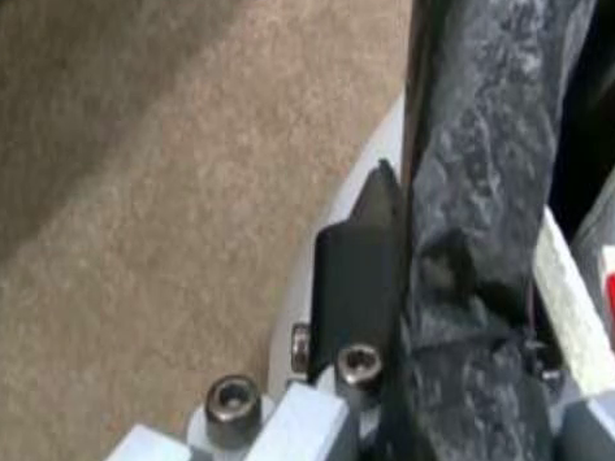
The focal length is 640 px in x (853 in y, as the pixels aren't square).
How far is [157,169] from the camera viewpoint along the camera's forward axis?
18.01 inches

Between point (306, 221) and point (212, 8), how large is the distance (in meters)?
0.156

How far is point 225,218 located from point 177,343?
0.076 meters

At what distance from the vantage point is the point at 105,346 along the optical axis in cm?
40.9

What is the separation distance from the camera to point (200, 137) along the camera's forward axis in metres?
0.473

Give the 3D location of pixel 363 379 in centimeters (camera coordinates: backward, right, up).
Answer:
(-10.0, 0.9, -1.7)

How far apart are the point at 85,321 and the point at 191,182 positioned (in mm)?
102

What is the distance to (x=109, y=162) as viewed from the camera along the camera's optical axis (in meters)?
0.451

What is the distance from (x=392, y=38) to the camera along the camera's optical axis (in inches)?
21.56

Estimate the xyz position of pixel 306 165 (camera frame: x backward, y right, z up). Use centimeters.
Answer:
(-48.5, 0.0, 3.7)

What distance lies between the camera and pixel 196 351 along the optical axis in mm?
420

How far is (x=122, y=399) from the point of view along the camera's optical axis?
0.400 metres

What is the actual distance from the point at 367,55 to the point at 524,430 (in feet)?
1.562

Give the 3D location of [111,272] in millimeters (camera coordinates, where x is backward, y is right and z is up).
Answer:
(-425, -127, -20)

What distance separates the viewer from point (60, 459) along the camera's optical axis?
1.251ft

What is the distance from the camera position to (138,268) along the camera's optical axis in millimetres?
430
